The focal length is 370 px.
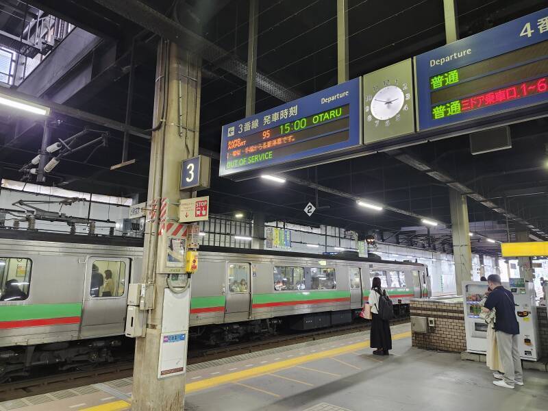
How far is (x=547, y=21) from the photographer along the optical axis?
119 inches

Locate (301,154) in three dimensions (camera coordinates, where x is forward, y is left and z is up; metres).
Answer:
(4.41, -0.32, 0.61)

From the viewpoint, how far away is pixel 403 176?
14852 millimetres

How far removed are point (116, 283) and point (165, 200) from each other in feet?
10.7

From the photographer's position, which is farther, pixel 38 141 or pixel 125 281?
pixel 38 141

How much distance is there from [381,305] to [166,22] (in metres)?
6.50

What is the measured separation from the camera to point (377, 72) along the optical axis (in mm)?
3910

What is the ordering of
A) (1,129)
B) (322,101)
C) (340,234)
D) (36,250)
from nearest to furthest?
(322,101), (36,250), (1,129), (340,234)

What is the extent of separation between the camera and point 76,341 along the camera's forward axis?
7.02m

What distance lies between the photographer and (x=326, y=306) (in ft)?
41.0

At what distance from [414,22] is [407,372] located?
5844mm

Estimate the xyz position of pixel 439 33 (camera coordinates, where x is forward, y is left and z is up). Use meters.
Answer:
(6.35, -2.82, 2.93)

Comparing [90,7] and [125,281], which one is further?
[125,281]

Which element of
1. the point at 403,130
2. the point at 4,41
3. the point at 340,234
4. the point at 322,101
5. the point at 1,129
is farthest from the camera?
the point at 340,234

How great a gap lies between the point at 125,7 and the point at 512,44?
439cm

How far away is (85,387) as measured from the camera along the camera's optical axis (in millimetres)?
5590

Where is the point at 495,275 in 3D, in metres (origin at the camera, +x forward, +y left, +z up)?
(5.89, -3.51, -1.10)

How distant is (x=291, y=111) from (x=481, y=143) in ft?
8.98

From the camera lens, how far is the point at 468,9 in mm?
5762

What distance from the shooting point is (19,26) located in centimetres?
841

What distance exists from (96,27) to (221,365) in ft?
21.2

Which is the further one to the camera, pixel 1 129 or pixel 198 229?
pixel 1 129

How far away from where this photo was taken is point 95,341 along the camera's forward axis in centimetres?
711
